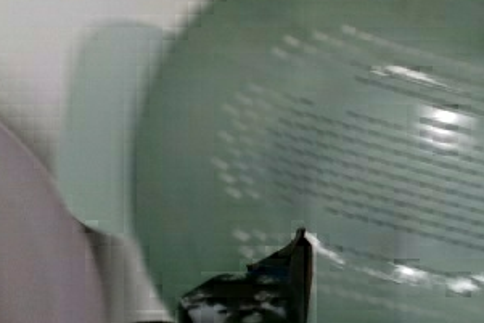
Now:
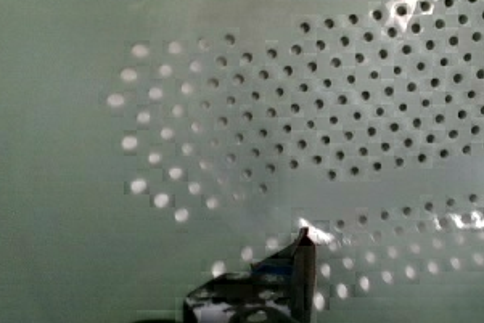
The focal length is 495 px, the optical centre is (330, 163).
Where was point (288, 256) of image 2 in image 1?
on the gripper
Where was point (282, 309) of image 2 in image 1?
on the gripper
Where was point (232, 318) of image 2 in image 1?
on the gripper
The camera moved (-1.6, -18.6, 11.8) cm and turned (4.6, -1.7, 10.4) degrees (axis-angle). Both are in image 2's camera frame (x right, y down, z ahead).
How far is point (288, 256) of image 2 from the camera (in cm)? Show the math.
In image 1: it moves with the camera, so can't triangulate
Depth: about 14.0 cm
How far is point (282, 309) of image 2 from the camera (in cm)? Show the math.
In image 1: it moves with the camera, so can't triangulate
Depth: about 10.7 cm
